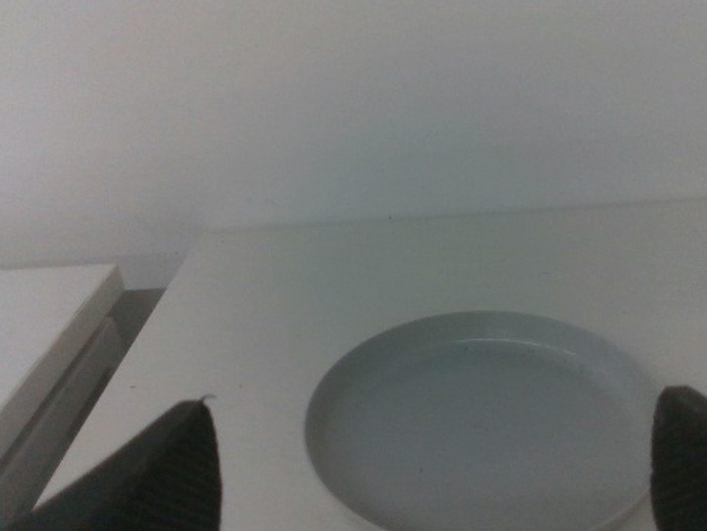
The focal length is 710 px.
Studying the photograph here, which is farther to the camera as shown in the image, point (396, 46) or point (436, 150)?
point (436, 150)

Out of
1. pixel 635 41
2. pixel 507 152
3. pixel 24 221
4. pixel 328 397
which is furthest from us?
pixel 24 221

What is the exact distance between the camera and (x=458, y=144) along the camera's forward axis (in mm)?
596

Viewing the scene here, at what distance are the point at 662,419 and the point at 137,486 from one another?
3.04 inches

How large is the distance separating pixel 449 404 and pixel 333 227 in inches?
10.89

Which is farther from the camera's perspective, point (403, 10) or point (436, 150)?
point (436, 150)

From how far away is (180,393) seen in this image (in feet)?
1.424

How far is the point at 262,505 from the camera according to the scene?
1.135ft

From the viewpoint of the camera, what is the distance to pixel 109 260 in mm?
673

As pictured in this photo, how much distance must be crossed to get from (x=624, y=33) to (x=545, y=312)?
242 mm

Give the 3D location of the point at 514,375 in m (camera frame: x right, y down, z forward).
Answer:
(0.093, 0.064, 0.405)

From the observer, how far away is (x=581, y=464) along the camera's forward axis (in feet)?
1.106

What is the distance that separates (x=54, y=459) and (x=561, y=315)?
1.133ft

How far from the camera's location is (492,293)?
0.498 metres

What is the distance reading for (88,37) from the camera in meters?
0.579

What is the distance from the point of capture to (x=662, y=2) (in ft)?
1.742

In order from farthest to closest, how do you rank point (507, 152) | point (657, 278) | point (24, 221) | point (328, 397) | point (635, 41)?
point (24, 221), point (507, 152), point (635, 41), point (657, 278), point (328, 397)

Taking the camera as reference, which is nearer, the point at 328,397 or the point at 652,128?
the point at 328,397

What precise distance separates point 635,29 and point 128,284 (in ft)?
1.614

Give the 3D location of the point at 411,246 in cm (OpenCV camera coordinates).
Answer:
(4.8, -1.6, 58.2)

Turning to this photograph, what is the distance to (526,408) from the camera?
378 millimetres

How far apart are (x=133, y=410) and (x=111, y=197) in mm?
272

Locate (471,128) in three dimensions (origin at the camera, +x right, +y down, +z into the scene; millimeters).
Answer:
(98, -114, 588)
